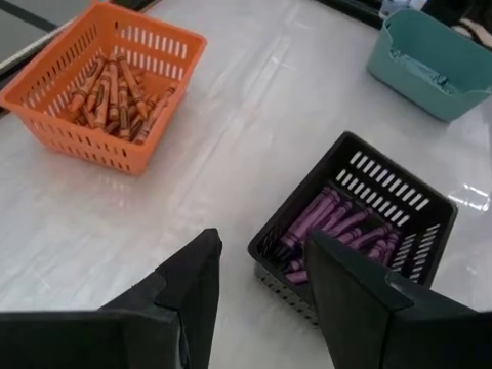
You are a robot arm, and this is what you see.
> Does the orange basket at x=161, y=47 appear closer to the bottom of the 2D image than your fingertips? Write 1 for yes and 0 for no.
0
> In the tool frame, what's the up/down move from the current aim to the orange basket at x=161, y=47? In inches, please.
2.9 inches up
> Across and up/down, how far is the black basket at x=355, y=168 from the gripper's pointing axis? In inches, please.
4.1 inches right and 1.3 inches down
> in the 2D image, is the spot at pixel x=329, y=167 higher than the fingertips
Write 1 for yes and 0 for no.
1
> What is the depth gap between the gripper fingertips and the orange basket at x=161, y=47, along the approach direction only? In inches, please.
roughly 10.3 inches
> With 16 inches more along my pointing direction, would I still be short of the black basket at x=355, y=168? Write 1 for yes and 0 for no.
0
